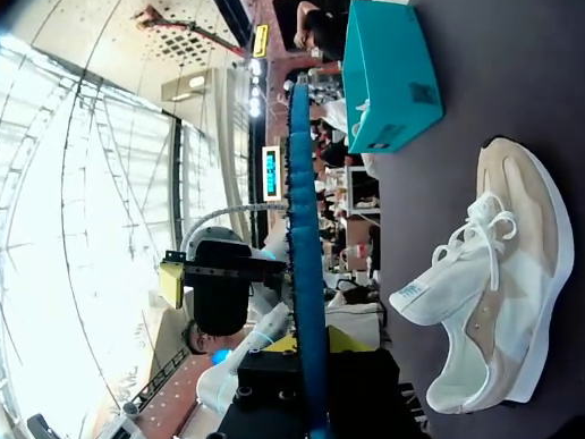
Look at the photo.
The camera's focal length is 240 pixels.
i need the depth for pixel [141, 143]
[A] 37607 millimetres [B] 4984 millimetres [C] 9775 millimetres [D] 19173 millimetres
B
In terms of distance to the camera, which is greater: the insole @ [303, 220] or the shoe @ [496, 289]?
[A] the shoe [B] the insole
A
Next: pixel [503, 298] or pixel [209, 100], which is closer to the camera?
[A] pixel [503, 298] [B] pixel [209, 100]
A
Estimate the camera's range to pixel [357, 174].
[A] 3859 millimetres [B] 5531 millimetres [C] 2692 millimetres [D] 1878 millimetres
C
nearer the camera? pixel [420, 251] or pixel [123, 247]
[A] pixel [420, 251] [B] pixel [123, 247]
A
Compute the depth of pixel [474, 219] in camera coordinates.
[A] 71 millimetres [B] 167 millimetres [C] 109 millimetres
B
